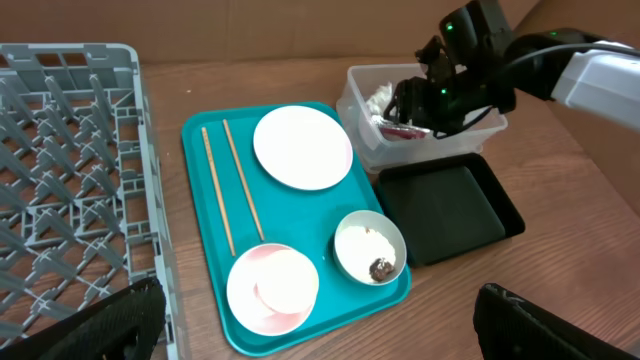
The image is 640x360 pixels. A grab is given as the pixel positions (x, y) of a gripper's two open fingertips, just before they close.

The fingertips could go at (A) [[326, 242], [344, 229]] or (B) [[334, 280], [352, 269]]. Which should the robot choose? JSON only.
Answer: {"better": "B", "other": "blocked"}

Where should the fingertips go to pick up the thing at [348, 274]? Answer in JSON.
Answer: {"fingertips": [[330, 280], [348, 260]]}

